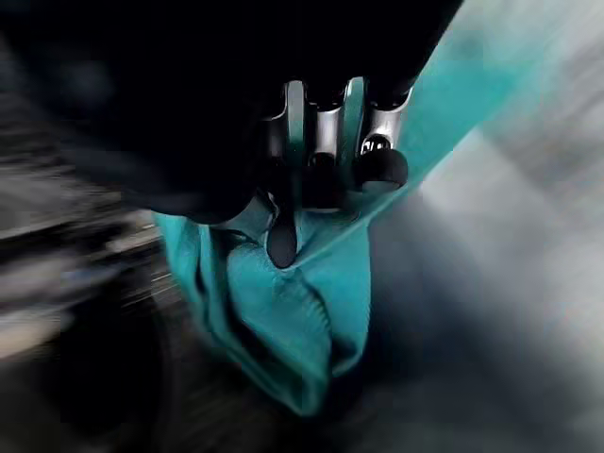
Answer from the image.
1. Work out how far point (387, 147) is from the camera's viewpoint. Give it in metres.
0.105 metres
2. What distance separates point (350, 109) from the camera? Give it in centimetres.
12.5 centimetres
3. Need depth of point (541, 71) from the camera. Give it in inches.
6.4 inches
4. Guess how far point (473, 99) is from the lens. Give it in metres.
0.163 metres
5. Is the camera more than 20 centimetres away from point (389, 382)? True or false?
false
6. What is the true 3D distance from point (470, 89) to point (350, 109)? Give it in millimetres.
88 millimetres
